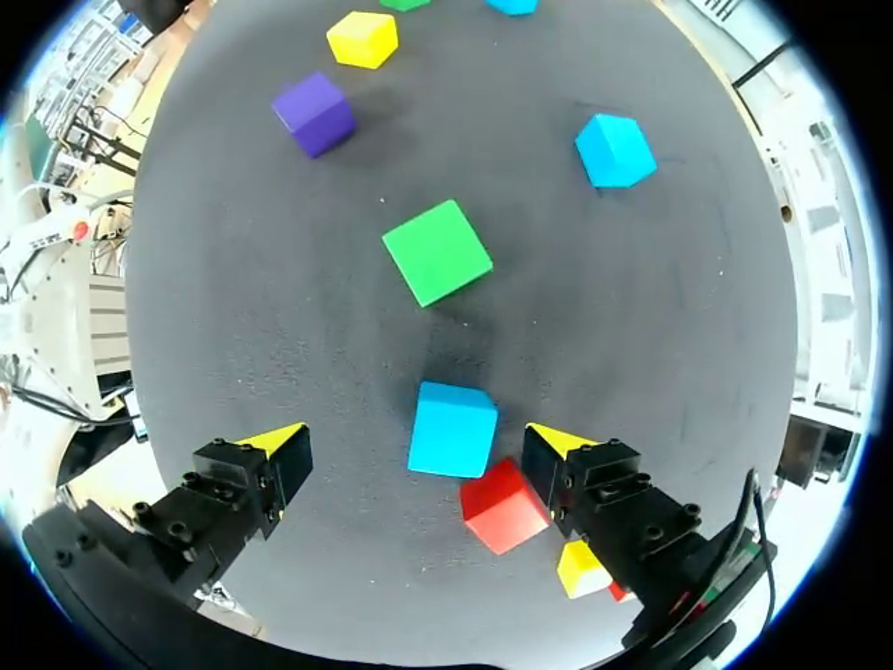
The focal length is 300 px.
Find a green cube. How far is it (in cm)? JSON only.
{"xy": [437, 253], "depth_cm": 10.0}
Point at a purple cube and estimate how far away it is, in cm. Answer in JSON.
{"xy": [313, 112], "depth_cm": 10.2}
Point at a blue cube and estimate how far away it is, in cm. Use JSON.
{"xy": [455, 429], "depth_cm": 9.9}
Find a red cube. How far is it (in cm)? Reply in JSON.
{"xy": [503, 505], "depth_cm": 10.0}
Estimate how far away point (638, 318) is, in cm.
12.7
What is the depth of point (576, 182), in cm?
12.7
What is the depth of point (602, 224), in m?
0.127
